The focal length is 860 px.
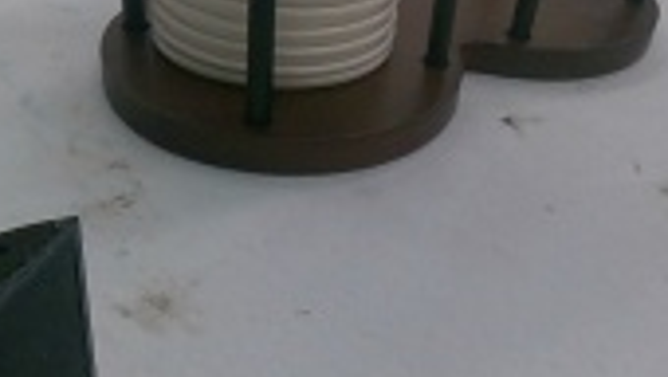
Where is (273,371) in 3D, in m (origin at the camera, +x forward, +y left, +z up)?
(0.167, 0.012, -0.036)

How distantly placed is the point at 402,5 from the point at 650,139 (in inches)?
3.64

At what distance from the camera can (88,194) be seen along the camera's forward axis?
0.211m

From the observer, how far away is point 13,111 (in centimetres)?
24.2

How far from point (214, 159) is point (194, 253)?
3.7 centimetres

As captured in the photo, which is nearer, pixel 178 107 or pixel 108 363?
pixel 108 363

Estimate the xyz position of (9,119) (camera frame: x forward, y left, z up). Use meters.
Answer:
(0.238, 0.089, 0.019)

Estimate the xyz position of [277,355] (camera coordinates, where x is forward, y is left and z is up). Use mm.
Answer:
(170, 12, -34)

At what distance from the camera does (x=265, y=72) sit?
0.703 feet

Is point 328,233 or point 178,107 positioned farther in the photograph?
point 178,107

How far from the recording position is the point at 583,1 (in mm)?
313

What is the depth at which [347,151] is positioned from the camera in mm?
226

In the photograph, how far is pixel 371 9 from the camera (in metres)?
0.234

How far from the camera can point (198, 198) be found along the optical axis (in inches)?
8.41

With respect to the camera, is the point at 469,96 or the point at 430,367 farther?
the point at 469,96

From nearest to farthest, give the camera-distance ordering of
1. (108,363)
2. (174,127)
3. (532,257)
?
(108,363), (532,257), (174,127)

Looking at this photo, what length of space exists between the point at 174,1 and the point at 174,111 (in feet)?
0.105

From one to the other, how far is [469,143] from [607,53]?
0.072 meters

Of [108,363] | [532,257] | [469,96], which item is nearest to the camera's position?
[108,363]

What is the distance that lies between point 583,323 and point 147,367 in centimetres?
9.4

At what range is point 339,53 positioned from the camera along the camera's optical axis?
0.235m

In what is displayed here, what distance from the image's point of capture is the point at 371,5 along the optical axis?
233 millimetres
